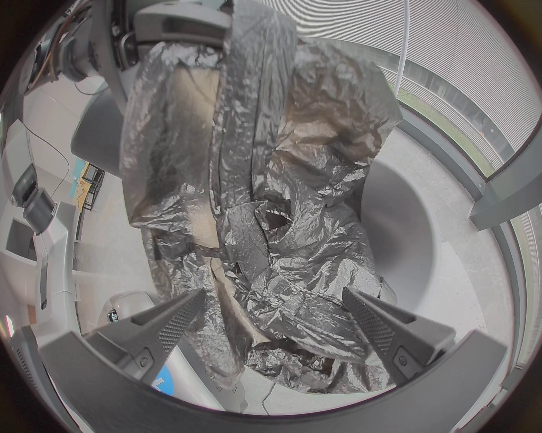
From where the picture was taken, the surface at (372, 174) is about 16 centimetres away.
